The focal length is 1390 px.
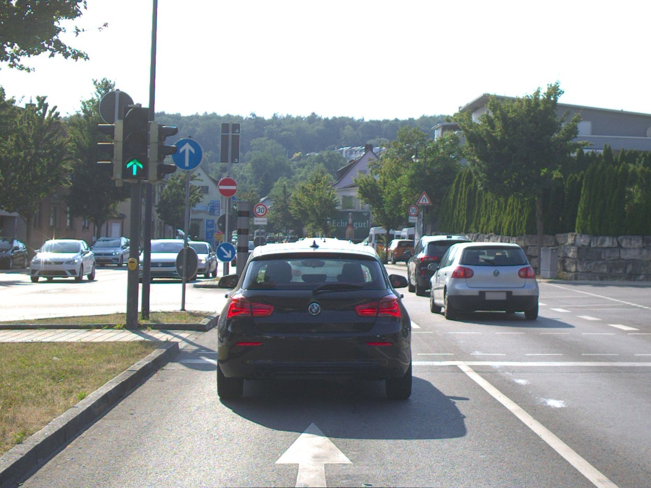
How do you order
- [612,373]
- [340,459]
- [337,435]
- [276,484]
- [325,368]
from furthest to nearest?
[612,373]
[325,368]
[337,435]
[340,459]
[276,484]

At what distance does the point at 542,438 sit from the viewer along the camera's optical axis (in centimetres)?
1051

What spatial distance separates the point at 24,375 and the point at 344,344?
3.83 m

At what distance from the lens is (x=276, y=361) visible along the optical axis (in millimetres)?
11727

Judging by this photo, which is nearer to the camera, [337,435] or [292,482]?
[292,482]

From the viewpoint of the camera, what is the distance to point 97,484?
8508 millimetres

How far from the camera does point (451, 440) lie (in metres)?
10.3

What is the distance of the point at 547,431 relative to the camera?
1090 centimetres

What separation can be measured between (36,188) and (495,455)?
203 feet

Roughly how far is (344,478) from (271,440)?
56.7 inches

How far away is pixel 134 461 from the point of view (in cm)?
942

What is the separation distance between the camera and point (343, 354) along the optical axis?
1173 cm

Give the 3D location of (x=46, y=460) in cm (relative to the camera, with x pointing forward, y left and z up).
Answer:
(897, 180, -139)

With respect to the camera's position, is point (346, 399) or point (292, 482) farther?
point (346, 399)

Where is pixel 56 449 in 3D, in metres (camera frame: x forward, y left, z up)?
(9.31, 1.80, -1.37)

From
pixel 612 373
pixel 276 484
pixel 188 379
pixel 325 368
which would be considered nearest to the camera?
pixel 276 484

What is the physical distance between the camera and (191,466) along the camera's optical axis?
924 centimetres

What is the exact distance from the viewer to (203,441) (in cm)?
1033

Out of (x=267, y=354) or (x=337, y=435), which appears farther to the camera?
(x=267, y=354)

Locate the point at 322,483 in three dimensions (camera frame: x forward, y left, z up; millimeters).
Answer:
(8602, 19, -1466)

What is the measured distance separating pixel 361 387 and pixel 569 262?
4142 cm

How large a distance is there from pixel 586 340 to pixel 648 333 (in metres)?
2.28

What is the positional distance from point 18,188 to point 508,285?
4790 centimetres
